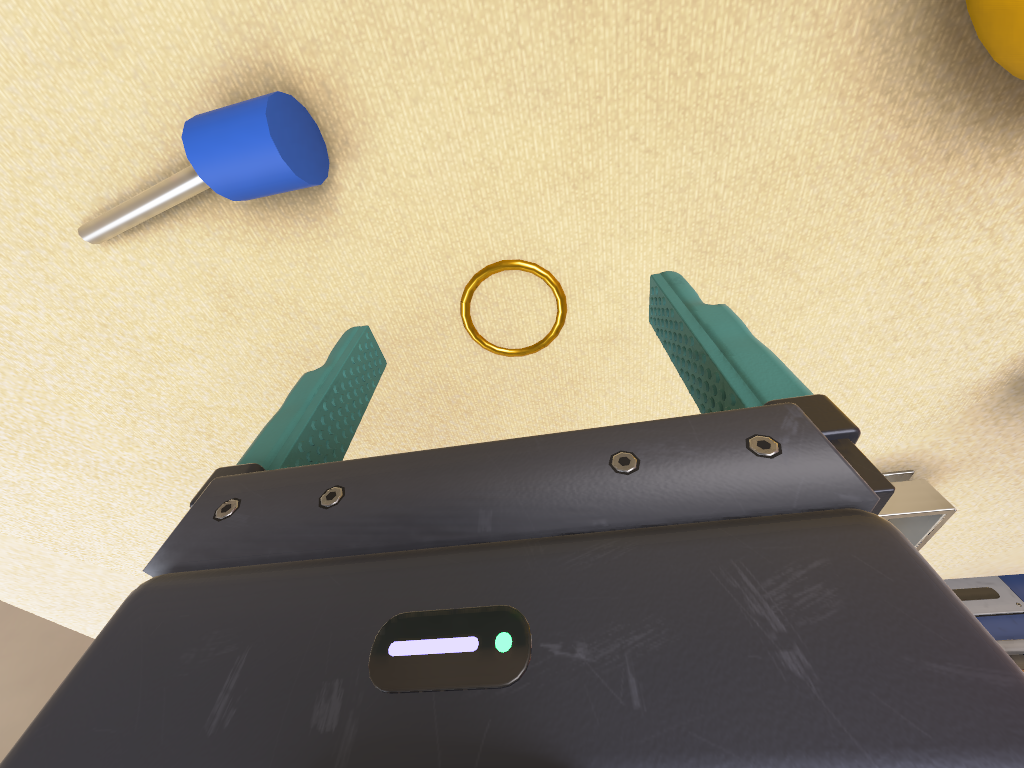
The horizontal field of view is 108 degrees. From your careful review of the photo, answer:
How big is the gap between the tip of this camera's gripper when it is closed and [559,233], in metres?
0.114

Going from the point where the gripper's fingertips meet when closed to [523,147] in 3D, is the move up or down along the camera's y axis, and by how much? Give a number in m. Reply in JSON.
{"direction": "up", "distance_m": 0.106}

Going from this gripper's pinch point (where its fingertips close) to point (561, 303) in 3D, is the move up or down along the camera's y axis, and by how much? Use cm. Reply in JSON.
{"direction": "up", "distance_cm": 3.1}

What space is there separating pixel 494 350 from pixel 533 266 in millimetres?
71

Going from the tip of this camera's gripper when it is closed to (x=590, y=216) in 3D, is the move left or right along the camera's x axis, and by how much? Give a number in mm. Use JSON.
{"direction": "right", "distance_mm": 50}

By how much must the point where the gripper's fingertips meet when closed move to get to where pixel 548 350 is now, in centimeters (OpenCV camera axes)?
(3.0, -0.1, 13.8)

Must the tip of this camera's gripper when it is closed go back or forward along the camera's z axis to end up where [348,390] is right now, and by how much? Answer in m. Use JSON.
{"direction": "back", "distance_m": 0.021}

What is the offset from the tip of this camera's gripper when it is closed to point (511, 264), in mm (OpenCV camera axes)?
(1, -53, 94)

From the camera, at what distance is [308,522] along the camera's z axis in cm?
6.2

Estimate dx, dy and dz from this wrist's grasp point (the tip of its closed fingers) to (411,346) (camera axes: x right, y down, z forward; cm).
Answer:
(-7.6, -0.4, 13.7)

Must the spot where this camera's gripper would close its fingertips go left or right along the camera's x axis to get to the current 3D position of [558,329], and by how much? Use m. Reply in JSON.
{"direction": "right", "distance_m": 0.036}

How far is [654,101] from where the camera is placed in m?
0.193

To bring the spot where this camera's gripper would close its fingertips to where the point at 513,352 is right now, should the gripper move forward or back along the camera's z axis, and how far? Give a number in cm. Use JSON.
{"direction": "forward", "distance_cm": 13.7}

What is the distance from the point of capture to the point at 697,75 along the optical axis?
0.613 feet

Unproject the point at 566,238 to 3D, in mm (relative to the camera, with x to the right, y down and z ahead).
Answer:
(34, -92, 237)

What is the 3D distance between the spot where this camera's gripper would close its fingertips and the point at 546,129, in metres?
0.125

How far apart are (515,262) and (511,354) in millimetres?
72

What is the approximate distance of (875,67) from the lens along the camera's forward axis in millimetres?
184

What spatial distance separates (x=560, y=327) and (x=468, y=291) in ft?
0.233

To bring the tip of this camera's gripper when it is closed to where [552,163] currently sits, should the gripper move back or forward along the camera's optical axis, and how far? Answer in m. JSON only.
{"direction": "forward", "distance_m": 0.060}
